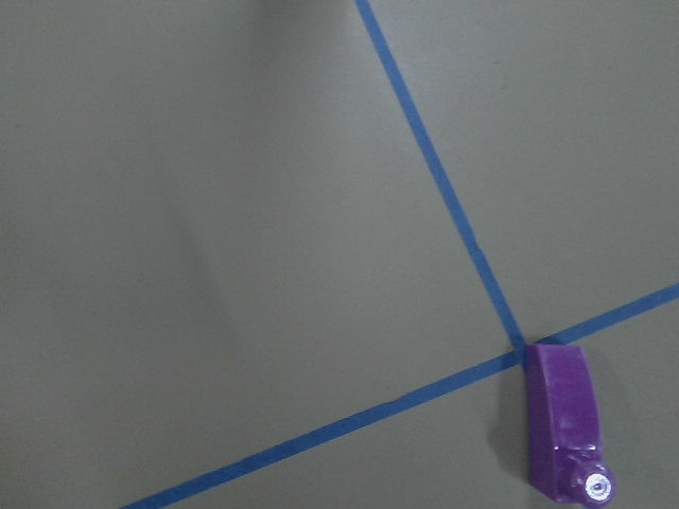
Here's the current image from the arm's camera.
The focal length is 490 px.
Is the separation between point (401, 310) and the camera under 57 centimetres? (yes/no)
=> yes
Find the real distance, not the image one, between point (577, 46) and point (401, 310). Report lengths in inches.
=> 9.7 inches
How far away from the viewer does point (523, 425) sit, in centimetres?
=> 33.6 centimetres
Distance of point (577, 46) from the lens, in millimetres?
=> 379 millimetres
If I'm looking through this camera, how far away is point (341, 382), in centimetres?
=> 33.9 centimetres
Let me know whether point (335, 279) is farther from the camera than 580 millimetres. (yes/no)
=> no
